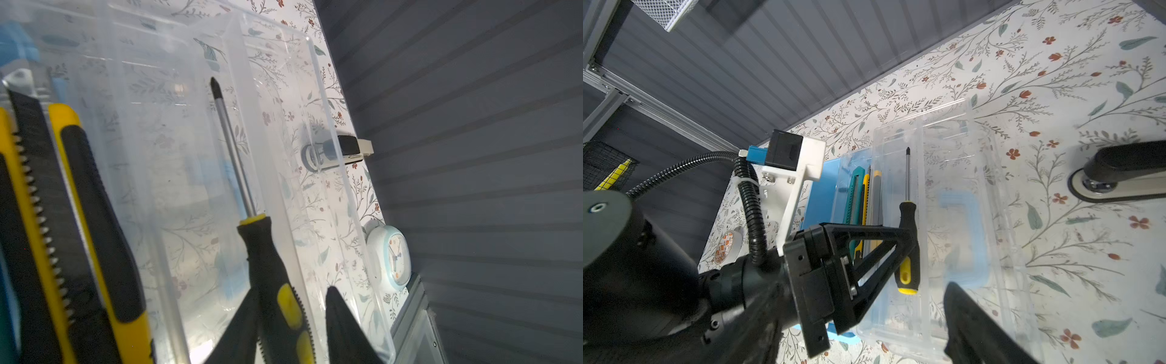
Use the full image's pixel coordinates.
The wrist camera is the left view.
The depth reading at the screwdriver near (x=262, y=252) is 10.0 cm.
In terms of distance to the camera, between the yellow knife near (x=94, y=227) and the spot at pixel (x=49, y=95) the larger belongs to the spot at pixel (x=49, y=95).
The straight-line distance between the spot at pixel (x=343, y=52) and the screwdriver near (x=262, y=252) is 50.0 cm.
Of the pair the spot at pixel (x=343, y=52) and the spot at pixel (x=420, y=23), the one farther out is the spot at pixel (x=343, y=52).
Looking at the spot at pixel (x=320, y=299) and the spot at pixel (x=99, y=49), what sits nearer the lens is the spot at pixel (x=99, y=49).
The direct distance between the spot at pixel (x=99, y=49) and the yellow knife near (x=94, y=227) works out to 17.4 cm.
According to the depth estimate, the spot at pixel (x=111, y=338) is 8.6 cm from the camera.
